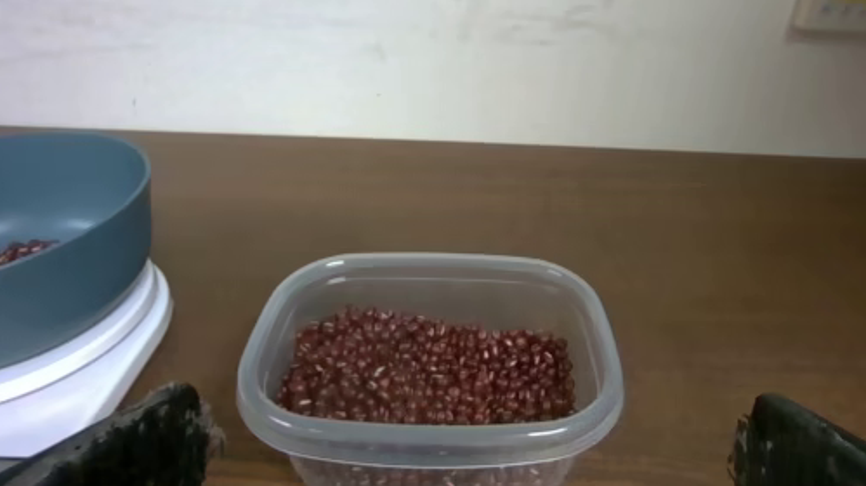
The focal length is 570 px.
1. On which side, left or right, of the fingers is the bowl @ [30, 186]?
Left.
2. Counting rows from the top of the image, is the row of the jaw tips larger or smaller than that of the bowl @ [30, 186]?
Larger.
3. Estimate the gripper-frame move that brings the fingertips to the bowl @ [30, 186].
11.2 inches left, 2.4 inches down and 9.9 inches forward.
